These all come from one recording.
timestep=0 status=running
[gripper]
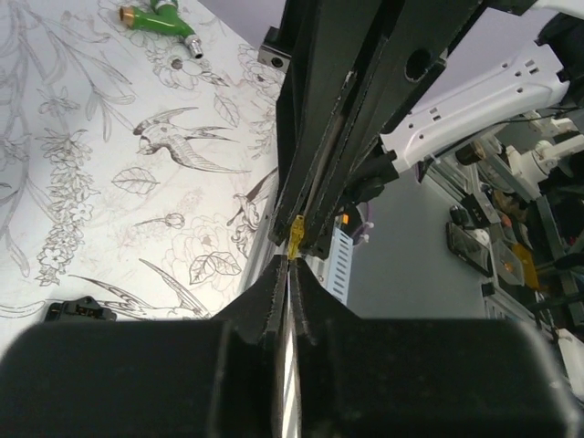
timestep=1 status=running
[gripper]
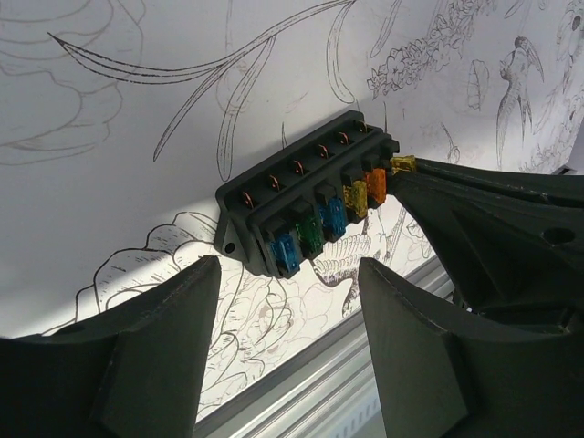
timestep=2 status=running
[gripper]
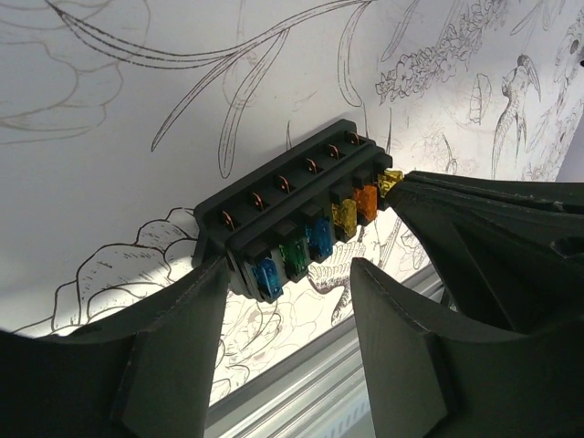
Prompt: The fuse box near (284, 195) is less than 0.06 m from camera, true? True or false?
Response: false

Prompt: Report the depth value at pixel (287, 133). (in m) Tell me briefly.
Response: Depth: 0.166 m.

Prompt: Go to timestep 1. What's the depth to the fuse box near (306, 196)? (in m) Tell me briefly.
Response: That's 0.161 m.

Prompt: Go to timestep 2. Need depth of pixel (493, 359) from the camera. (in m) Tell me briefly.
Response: It's about 0.046 m away.

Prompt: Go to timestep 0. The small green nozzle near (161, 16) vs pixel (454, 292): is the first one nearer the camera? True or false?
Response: true

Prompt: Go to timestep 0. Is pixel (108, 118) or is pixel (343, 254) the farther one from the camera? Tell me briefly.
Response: My answer is pixel (343, 254).

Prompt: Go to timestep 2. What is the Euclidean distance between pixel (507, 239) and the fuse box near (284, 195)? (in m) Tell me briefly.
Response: Around 0.085 m, point to point.

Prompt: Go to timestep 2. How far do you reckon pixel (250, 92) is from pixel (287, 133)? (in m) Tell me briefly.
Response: About 0.028 m, straight-line.

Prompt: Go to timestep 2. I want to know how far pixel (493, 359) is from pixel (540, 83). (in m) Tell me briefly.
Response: roughly 0.418 m

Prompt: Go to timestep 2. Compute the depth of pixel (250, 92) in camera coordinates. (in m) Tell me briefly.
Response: I'd say 0.145 m.

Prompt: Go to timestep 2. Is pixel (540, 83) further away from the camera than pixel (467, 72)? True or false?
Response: true

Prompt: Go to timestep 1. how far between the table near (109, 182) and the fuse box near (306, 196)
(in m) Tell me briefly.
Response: The distance is about 0.079 m.

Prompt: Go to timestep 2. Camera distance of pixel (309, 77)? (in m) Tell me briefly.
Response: 0.162 m or so.

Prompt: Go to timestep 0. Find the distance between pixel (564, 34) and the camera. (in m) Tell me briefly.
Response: 0.375 m from the camera.

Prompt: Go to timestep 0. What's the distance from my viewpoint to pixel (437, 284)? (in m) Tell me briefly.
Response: 0.674 m.

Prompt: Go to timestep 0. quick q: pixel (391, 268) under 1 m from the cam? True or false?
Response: true

